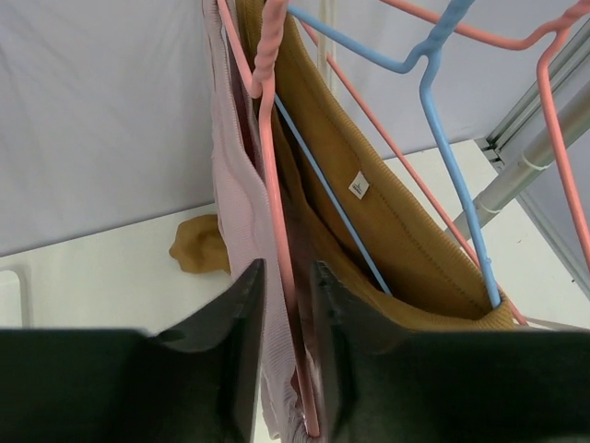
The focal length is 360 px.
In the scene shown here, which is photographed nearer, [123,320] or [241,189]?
[241,189]

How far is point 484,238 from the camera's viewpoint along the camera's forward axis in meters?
0.596

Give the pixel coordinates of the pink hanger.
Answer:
[268,111]

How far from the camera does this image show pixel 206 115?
413 mm

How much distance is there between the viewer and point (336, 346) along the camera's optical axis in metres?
0.077

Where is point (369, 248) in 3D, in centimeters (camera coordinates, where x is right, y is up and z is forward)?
(4.7, -1.5, 23.0)

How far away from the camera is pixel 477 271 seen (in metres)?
0.160

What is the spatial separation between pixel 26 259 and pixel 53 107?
274mm

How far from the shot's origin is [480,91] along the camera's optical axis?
57.6 centimetres

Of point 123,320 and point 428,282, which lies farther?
point 123,320

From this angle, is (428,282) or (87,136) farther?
(87,136)

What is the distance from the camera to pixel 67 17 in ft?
0.900

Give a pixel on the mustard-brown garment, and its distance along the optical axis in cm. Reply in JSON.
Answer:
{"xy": [369, 232], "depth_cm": 22.4}

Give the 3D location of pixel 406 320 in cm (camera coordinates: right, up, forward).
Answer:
(6.1, -5.3, 20.0)

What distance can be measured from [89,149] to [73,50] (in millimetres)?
123

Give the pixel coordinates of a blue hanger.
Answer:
(440, 133)

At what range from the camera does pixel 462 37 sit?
45.1 centimetres

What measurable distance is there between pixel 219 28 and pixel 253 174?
0.294 feet

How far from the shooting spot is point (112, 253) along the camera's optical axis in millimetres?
518

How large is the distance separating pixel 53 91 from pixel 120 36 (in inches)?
3.32
